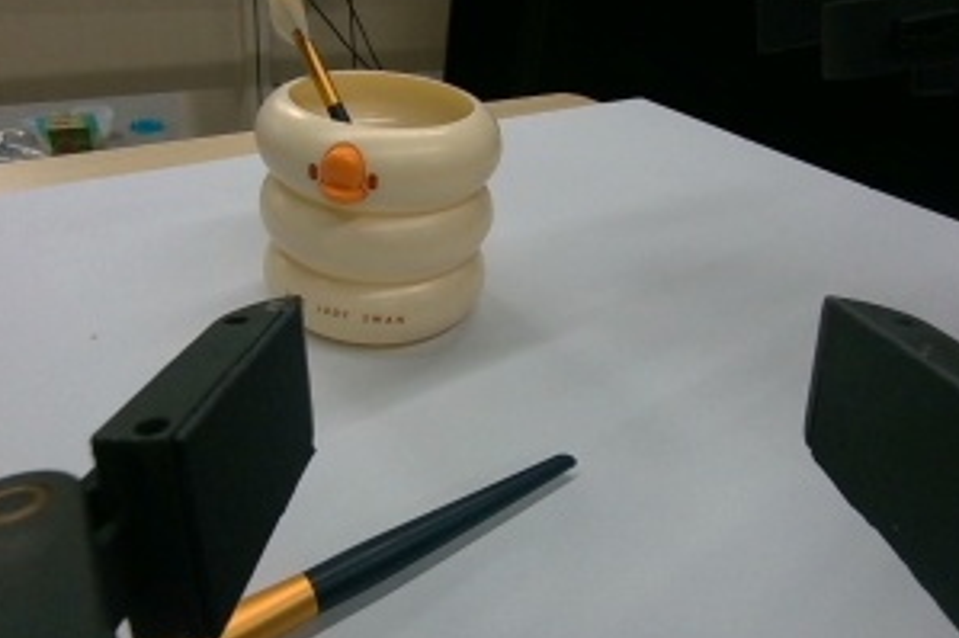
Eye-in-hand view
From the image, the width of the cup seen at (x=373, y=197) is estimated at 9.7 centimeters.
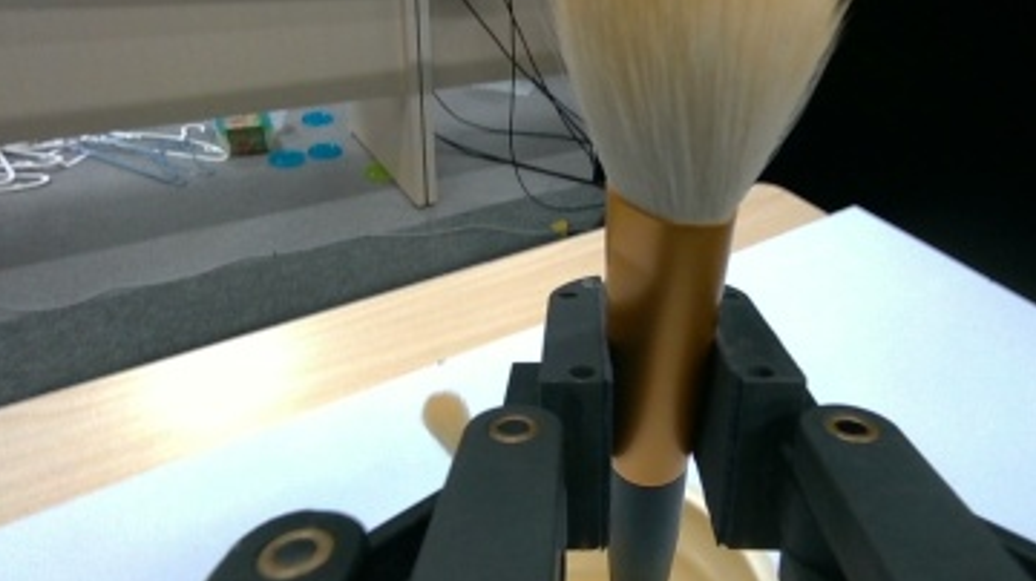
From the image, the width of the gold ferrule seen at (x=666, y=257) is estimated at 1.4 centimeters.
